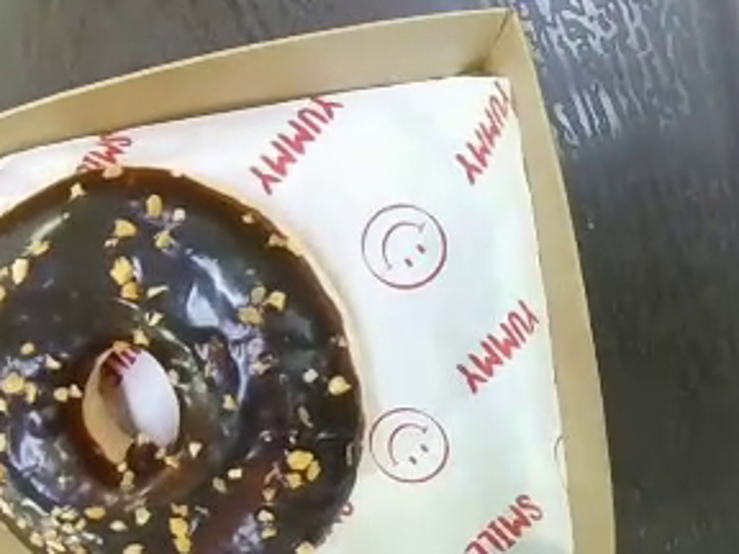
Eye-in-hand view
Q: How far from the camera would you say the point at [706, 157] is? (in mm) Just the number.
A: 203
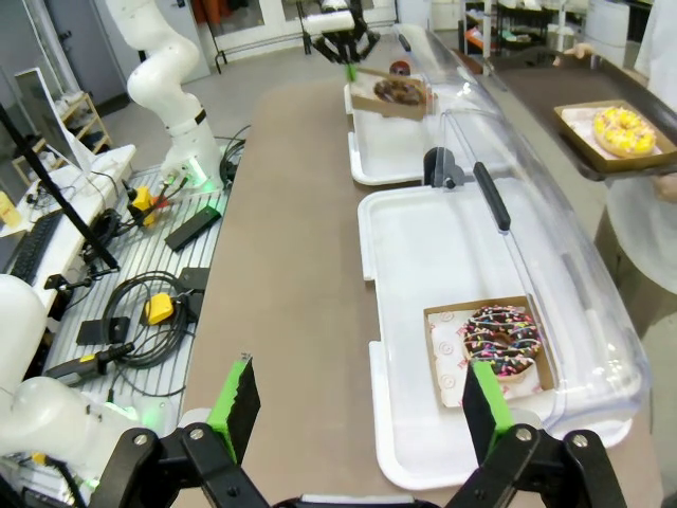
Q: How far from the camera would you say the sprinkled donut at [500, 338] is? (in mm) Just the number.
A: 412
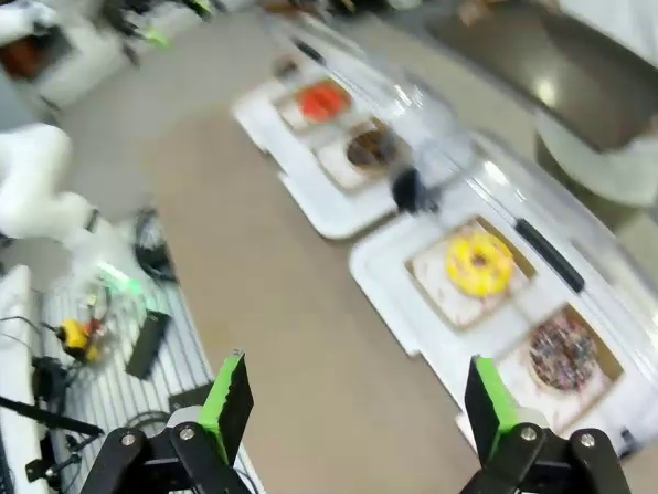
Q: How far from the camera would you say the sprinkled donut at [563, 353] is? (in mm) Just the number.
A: 421
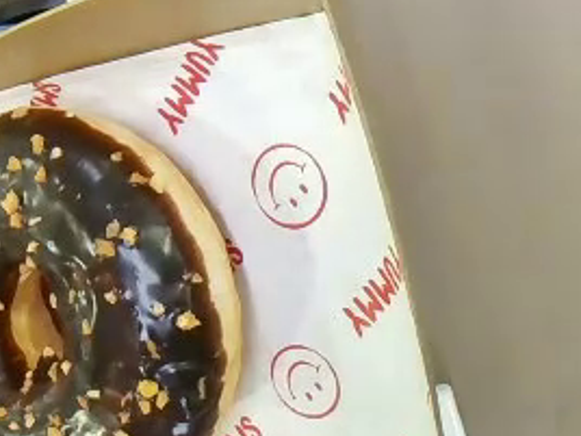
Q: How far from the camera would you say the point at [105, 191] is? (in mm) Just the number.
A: 151
